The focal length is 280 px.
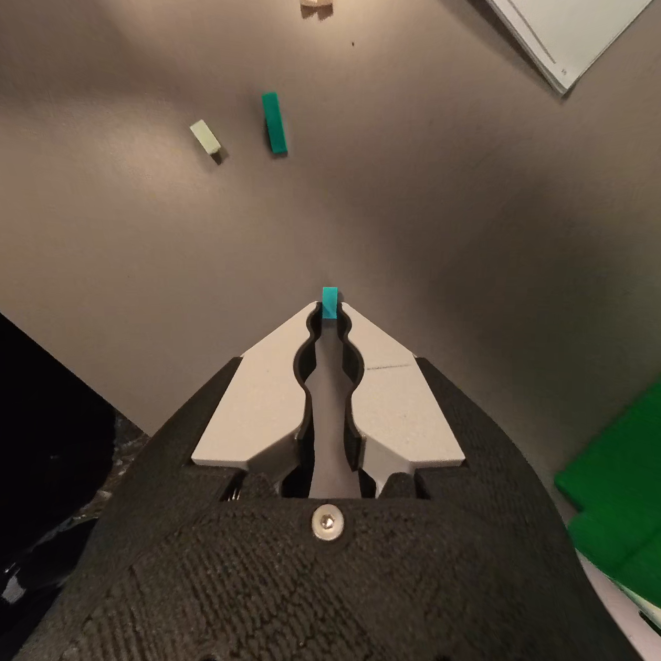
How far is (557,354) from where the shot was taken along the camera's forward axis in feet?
0.52

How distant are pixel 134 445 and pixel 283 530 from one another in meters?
0.30

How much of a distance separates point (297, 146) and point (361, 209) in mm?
48

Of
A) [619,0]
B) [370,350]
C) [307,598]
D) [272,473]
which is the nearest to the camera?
[307,598]

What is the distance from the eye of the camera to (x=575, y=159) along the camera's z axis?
15.0 cm

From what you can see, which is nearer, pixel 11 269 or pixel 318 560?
pixel 318 560

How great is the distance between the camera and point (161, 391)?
0.16 meters

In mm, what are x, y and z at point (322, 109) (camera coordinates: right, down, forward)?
(-4, -119, 149)

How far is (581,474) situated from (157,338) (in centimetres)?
24.4

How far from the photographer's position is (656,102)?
0.15 m

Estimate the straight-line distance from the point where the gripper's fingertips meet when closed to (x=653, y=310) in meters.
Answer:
0.18

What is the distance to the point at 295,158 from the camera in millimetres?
151

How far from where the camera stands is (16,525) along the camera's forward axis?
20.7 centimetres

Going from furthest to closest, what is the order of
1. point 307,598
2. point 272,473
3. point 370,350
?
point 370,350 > point 272,473 > point 307,598

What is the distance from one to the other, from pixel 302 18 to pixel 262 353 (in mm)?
179

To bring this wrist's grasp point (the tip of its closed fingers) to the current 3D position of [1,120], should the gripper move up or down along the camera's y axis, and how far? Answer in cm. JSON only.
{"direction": "up", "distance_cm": 9.9}

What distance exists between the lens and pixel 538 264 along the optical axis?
0.15m

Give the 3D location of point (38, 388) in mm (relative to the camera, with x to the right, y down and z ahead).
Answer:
(-221, 44, 210)

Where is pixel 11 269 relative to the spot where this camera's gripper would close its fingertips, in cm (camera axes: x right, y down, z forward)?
(-17.7, -2.0, 0.1)

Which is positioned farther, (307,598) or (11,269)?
(11,269)

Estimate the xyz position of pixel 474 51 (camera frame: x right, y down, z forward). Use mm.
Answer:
(76, -148, 147)

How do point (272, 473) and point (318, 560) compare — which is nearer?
point (318, 560)

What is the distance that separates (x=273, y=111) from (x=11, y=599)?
51.7cm

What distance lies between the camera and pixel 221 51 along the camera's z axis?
147mm

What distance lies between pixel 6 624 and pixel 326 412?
37.6 centimetres

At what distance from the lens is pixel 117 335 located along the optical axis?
156 millimetres

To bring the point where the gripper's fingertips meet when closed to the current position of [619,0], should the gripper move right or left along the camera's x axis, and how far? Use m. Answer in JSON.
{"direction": "right", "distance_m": 0.149}
